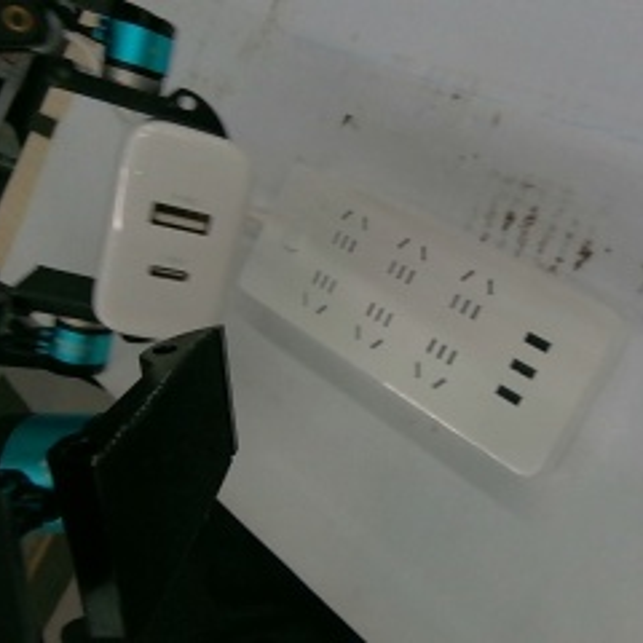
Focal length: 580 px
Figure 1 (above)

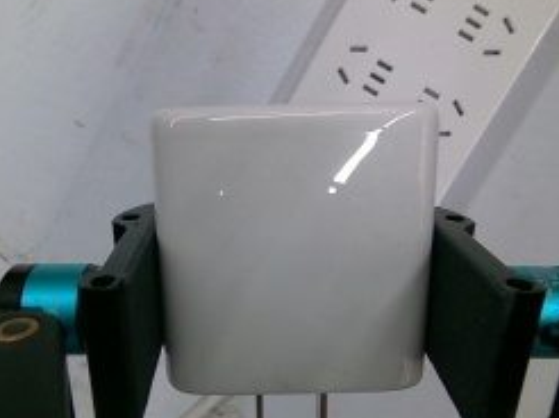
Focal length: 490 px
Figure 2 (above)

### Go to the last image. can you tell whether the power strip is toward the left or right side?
right

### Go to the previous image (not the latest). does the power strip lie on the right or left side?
right

